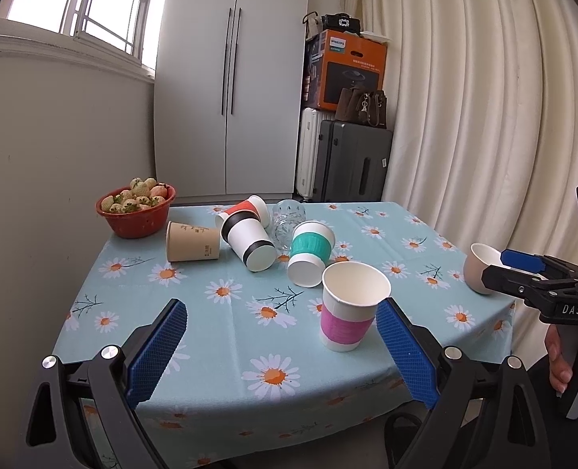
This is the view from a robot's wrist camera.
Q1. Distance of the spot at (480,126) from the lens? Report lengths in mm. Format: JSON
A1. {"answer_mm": 757}

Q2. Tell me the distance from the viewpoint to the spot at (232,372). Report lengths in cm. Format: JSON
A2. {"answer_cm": 23.3}

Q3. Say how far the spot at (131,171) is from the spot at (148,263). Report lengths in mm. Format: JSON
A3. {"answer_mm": 1044}

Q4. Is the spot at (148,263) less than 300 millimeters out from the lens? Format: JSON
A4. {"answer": false}

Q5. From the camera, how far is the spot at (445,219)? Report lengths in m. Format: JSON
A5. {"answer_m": 1.022}

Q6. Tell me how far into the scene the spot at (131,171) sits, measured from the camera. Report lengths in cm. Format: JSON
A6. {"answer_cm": 112.6}

